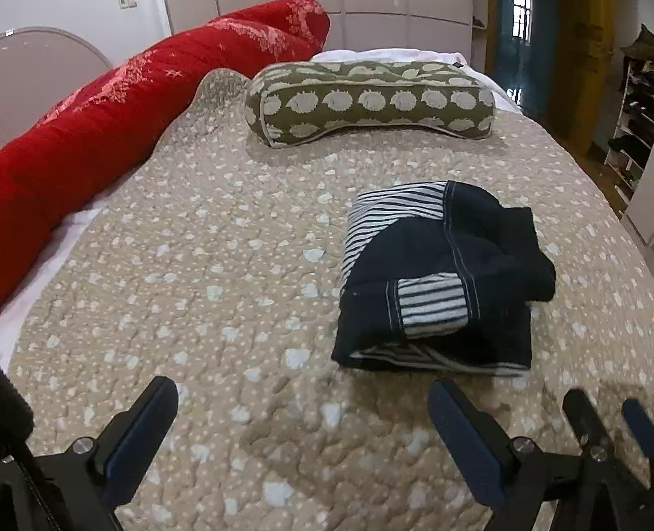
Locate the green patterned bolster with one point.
<370, 100>
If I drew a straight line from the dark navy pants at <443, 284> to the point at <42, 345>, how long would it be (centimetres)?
Approximately 36.7 cm.
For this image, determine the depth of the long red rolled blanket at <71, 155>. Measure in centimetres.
That's 33.1 cm.
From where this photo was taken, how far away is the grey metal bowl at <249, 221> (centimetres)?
I can't spot any grey metal bowl.
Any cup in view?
no
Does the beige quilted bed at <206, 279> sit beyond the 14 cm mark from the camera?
yes
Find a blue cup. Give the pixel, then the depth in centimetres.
This photo doesn't show any blue cup.
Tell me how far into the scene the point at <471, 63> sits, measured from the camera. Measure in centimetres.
It's 195.2 cm away.
